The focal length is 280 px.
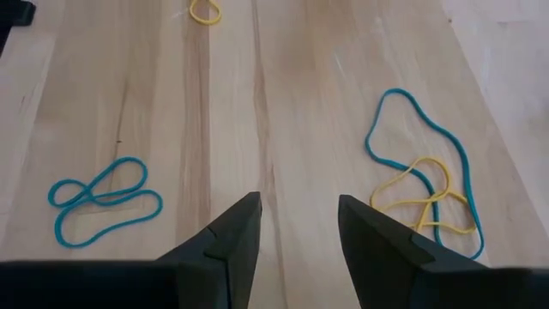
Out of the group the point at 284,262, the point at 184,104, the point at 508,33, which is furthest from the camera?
the point at 508,33

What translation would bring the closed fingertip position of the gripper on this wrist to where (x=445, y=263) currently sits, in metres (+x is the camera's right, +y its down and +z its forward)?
(0.025, 0.004, -0.052)

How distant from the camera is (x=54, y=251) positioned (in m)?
0.184

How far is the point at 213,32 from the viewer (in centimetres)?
26.1

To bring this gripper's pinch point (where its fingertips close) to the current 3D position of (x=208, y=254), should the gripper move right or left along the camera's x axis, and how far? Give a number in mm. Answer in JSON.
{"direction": "left", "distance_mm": 25}

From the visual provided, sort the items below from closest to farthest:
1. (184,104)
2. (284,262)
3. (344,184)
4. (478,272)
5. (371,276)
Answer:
1. (478,272)
2. (371,276)
3. (284,262)
4. (344,184)
5. (184,104)

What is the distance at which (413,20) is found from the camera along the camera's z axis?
0.272 m

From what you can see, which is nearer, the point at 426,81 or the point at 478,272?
the point at 478,272

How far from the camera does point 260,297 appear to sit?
0.176 metres

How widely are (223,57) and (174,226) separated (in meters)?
0.150

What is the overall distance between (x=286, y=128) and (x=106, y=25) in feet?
0.662

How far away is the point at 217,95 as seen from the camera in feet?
0.766

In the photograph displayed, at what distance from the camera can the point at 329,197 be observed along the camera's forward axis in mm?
202

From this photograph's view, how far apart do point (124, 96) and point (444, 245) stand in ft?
0.889

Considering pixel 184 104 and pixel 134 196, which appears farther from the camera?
pixel 184 104

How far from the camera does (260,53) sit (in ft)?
0.826

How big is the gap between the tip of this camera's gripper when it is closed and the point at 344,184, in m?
0.105

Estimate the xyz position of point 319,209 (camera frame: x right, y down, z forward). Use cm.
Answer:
(3.1, 3.8, 19.9)

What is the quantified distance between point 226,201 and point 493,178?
0.663 ft

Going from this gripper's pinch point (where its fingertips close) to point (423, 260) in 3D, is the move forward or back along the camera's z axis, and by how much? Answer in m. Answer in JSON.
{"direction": "back", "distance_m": 0.050}

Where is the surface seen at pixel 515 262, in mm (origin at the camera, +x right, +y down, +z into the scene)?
(163, 71, 187)

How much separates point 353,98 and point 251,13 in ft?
0.435

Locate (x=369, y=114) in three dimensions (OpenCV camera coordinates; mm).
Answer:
(77, -35, 229)

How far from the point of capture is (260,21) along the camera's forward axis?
0.267m

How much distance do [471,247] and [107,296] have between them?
0.225 metres

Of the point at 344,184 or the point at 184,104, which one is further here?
the point at 184,104

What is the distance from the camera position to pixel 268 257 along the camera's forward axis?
18.6 cm
